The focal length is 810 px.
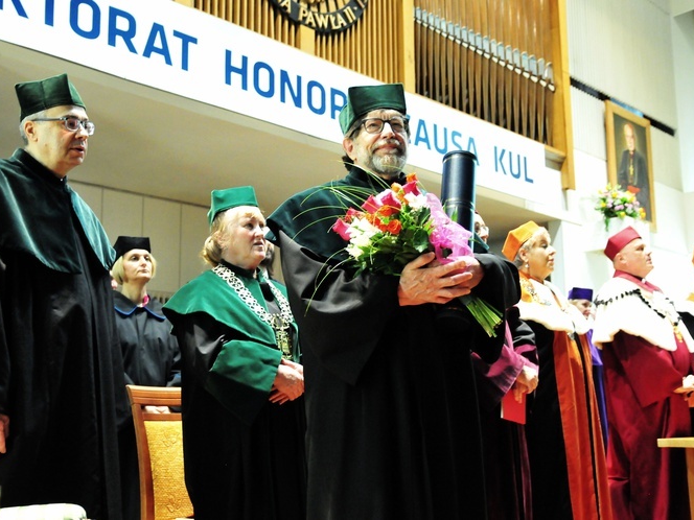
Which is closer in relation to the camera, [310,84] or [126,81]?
[126,81]

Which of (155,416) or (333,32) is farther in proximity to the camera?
(333,32)

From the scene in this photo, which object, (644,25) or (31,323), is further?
(644,25)

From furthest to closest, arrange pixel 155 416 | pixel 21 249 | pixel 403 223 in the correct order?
pixel 155 416
pixel 21 249
pixel 403 223

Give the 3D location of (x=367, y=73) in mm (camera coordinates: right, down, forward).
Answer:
(163, -1495, 6505)

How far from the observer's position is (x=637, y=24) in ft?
36.1

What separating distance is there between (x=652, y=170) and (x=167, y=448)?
8.97 m

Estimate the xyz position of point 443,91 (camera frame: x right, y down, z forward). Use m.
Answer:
(0.86, -1.51, 7.27)

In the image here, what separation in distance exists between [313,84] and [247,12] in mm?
676

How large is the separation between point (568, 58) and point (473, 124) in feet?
7.85

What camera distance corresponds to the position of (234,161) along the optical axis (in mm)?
6165

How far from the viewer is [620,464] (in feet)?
15.3

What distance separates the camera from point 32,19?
4177 millimetres

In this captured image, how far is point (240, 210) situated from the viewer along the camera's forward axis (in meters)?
3.40

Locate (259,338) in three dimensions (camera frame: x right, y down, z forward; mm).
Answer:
(-326, 295, 3028)

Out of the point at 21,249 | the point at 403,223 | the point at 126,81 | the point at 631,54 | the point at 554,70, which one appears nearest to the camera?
the point at 403,223

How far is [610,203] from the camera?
29.3 feet

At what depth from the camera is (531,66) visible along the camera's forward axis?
8.55m

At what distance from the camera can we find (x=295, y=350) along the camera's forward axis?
10.5 ft

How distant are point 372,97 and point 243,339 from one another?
3.67 ft

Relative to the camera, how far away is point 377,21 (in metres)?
6.75

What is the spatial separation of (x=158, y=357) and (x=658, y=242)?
25.2 feet

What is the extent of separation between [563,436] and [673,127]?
338 inches
